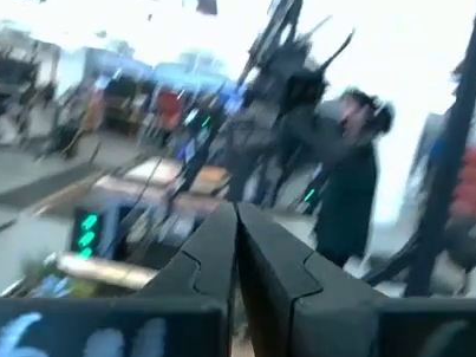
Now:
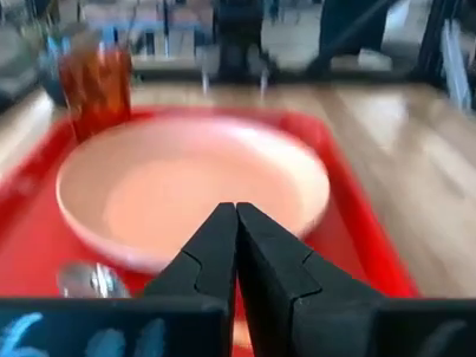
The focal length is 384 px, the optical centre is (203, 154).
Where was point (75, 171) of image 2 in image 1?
out of view
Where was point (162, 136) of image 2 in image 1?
out of view
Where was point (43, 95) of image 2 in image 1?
hidden
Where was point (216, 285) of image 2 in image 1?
on the gripper
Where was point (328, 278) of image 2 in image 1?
on the gripper
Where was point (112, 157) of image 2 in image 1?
out of view
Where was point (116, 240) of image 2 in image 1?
out of view
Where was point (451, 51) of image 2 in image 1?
hidden
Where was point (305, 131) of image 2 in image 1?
out of view
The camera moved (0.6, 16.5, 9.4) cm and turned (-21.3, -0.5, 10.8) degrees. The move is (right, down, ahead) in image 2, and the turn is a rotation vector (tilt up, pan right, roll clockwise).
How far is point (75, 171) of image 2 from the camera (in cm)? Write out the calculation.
Same point in image 1: out of view, so can't triangulate
Depth by eye ≈ 37.8 cm
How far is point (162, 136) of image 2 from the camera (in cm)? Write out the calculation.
Same point in image 1: out of view, so can't triangulate
Depth by eye ≈ 46.0 cm
